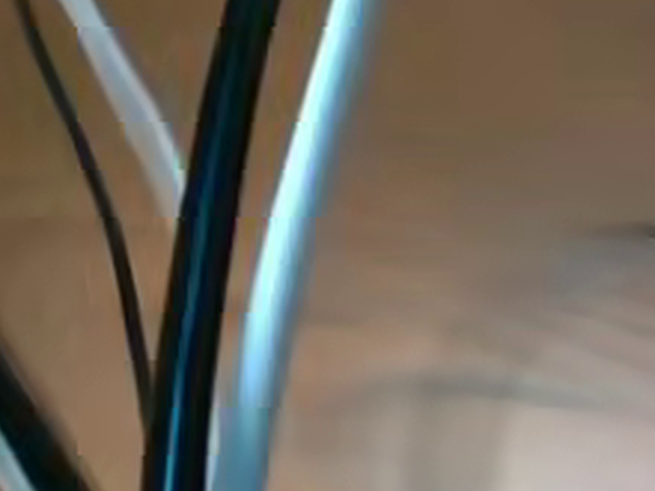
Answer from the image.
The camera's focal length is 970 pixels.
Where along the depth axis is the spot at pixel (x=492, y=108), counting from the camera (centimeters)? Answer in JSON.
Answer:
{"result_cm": 30.9}
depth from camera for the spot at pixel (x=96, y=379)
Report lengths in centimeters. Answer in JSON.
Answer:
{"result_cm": 39.8}
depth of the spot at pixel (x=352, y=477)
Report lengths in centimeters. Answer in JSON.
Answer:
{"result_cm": 33.3}
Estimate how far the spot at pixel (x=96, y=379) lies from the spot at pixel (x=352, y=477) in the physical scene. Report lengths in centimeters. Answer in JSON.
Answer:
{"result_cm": 12.6}
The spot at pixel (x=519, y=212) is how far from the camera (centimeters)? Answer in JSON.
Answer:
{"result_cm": 30.5}
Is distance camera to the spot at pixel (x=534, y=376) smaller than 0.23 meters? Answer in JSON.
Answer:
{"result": false}
